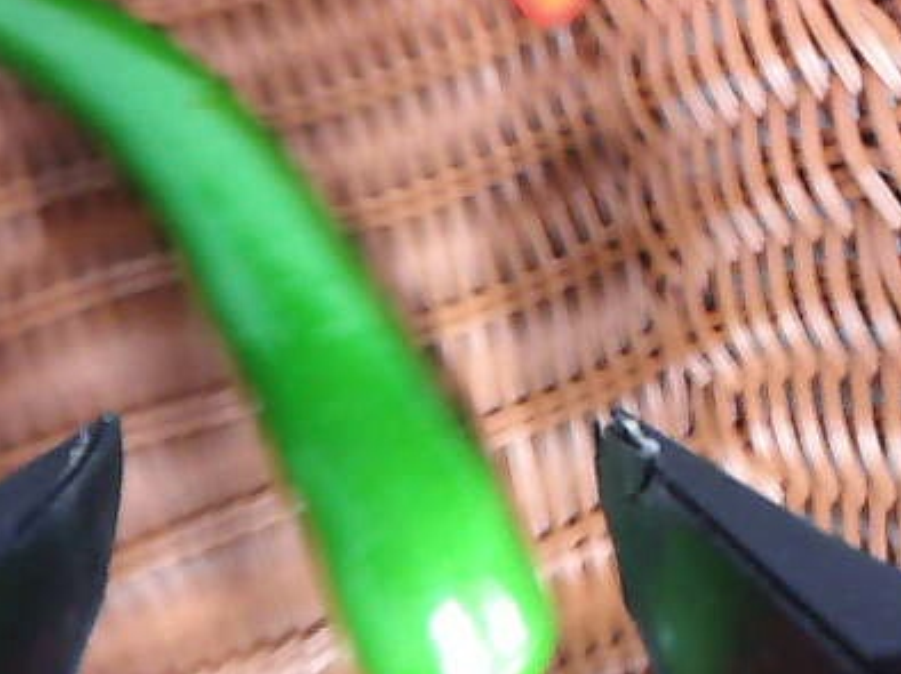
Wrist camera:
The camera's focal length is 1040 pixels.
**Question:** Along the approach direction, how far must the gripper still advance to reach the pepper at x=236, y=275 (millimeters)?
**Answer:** Estimated 38 mm.

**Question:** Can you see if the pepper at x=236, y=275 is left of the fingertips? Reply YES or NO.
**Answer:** YES

